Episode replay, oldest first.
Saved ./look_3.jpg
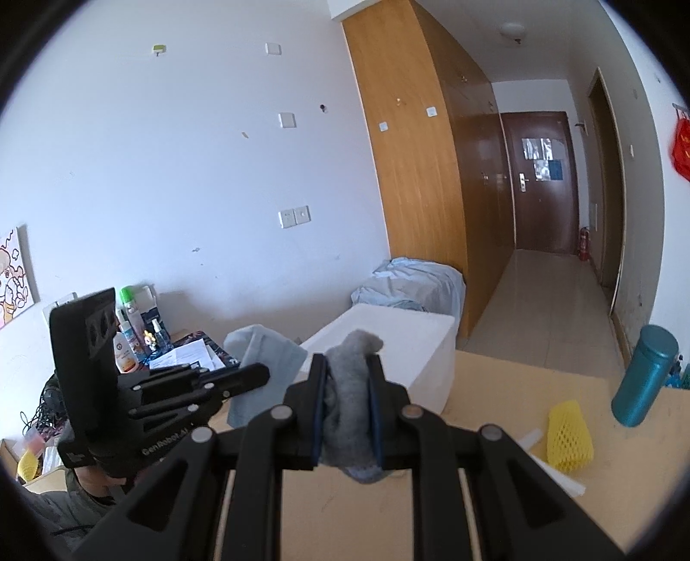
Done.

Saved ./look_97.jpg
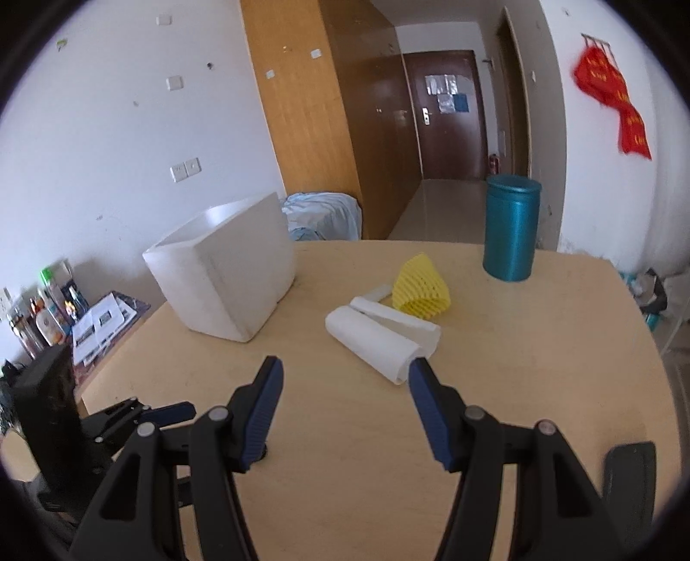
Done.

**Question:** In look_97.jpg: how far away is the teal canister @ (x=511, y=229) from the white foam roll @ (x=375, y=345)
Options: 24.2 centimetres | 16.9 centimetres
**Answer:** 24.2 centimetres

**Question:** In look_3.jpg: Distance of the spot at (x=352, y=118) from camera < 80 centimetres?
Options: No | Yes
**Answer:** No

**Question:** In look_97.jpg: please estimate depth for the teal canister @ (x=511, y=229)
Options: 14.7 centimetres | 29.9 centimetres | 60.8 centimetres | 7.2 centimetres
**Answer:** 29.9 centimetres

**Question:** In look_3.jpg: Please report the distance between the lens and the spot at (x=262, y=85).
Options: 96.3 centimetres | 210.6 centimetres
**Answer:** 96.3 centimetres

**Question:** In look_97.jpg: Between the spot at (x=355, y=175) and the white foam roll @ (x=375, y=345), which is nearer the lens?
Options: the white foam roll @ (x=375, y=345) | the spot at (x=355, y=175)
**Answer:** the white foam roll @ (x=375, y=345)

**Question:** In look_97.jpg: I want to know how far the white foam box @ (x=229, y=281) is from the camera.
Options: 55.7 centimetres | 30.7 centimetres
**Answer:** 30.7 centimetres

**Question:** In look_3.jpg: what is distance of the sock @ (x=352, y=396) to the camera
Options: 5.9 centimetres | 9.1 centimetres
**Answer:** 9.1 centimetres

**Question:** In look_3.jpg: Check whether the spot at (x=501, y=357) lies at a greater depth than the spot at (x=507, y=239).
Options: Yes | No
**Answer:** No

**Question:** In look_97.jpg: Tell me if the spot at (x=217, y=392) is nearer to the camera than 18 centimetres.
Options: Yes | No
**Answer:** No

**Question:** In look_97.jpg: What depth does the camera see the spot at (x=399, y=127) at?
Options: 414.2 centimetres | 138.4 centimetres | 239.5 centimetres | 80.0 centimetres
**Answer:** 239.5 centimetres

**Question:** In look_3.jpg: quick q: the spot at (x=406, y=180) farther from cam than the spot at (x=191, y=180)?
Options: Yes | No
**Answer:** Yes

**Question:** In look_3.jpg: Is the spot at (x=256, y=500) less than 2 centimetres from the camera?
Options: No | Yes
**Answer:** No

